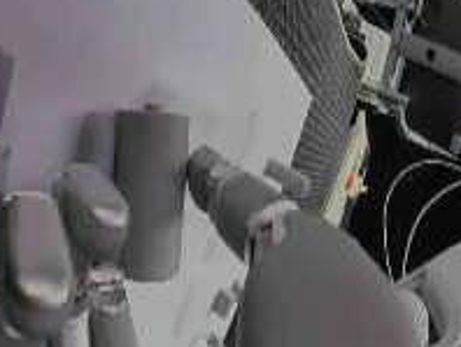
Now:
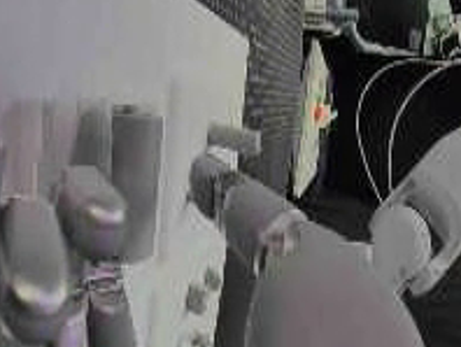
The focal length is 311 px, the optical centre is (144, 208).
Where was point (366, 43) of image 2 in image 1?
[410, 131]
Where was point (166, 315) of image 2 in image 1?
[192, 305]
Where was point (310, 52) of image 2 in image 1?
[356, 122]
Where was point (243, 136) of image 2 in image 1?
[292, 177]
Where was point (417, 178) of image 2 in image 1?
[429, 271]
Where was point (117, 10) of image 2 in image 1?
[226, 36]
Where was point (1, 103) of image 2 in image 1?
[137, 75]
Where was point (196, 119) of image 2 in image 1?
[257, 147]
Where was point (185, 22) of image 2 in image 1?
[268, 62]
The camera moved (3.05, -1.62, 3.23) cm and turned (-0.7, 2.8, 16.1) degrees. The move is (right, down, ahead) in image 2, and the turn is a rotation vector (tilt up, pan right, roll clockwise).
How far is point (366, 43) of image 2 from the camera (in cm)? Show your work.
Same point in image 1: (410, 131)
Lens distortion: too large to triangulate
Depth by eye: about 96.1 cm
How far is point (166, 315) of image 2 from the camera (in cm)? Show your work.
Same point in image 1: (192, 305)
Lens distortion: too large to triangulate
Depth by eye: about 25.8 cm
